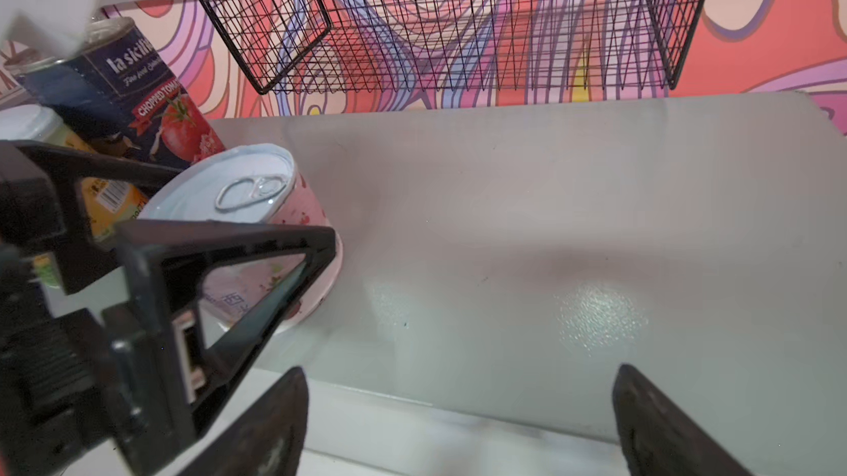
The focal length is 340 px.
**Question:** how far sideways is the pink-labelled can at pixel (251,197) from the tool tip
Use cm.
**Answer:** Left 9.2 centimeters.

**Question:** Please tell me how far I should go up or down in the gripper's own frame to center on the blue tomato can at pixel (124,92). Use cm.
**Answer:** Up 3.8 centimeters.

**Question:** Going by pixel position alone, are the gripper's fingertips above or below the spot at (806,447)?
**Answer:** Above.

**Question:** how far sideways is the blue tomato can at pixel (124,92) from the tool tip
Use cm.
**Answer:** Left 22.3 centimeters.

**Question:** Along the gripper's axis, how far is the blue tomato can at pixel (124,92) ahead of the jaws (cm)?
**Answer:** 17.9 centimeters.

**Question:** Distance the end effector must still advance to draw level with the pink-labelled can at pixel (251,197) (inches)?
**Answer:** 3.1 inches.

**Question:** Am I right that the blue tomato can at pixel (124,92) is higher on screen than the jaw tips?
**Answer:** Yes.

